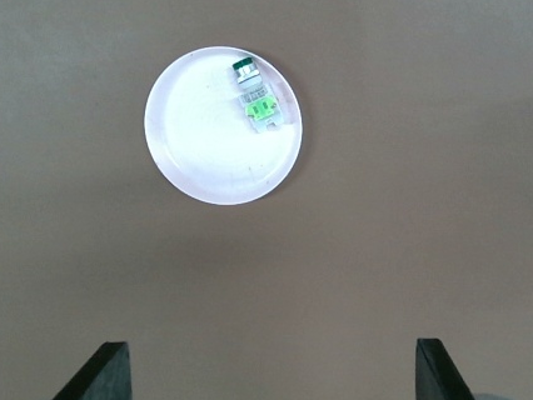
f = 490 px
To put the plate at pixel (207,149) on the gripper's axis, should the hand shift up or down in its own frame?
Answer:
Up.
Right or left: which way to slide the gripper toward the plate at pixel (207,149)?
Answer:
Left.
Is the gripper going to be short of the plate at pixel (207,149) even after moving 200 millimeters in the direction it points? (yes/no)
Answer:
Yes.
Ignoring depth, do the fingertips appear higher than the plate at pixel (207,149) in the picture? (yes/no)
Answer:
No.
